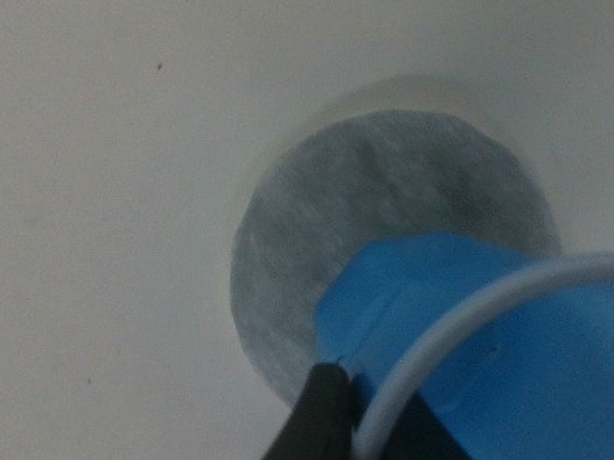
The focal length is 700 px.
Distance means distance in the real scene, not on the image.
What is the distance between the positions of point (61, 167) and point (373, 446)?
0.424 feet

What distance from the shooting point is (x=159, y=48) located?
0.616ft

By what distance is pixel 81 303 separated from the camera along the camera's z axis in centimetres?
19.2

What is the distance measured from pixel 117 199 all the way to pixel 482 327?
4.04 inches

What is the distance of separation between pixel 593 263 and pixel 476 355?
44 millimetres

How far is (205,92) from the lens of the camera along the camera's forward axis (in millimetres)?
189

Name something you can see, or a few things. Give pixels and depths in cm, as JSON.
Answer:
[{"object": "cup mat", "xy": [373, 224], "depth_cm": 19.2}]

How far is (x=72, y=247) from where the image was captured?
0.191 meters

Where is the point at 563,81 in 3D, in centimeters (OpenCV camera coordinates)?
(7.1, -4.1, 19.3)

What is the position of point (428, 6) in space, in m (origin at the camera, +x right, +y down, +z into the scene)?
(0.033, -0.060, 0.190)

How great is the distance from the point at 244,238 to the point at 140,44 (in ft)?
0.189

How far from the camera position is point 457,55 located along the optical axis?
0.628 feet

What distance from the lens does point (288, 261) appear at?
192mm

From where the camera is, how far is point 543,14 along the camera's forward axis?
192 millimetres

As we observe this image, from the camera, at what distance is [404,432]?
0.295 ft
